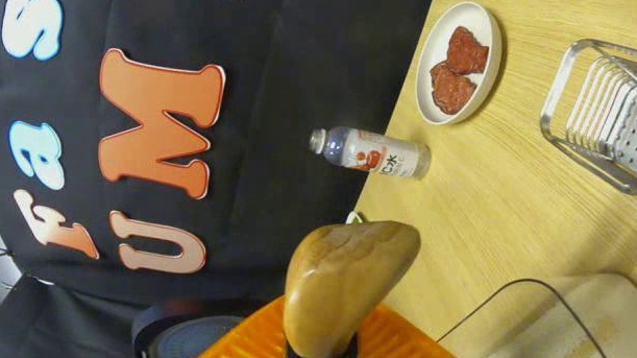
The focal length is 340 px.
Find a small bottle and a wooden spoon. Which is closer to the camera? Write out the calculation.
Small bottle: pixel (372, 152), depth ≈ 48.3 cm
Wooden spoon: pixel (347, 281), depth ≈ 8.3 cm
Depths: 8.3 < 48.3
Answer: wooden spoon
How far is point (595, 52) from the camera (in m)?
0.217
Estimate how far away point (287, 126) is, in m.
0.750
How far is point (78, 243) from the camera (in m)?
0.815
